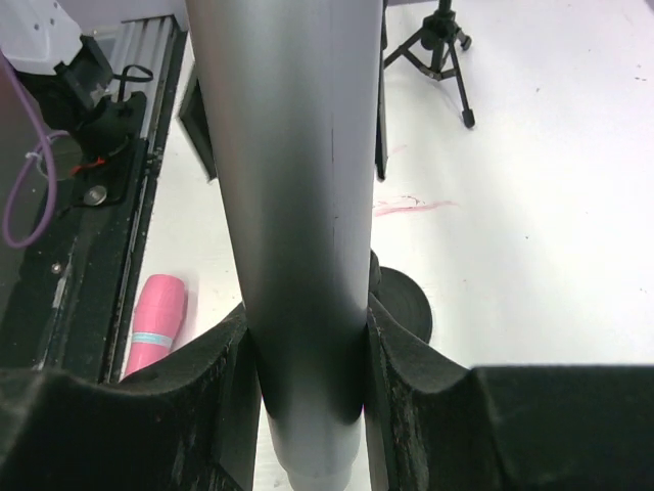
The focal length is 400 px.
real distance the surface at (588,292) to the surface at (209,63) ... 0.431 meters
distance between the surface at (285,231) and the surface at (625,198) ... 0.489 meters
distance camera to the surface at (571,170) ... 0.460 meters
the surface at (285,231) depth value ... 0.083 meters
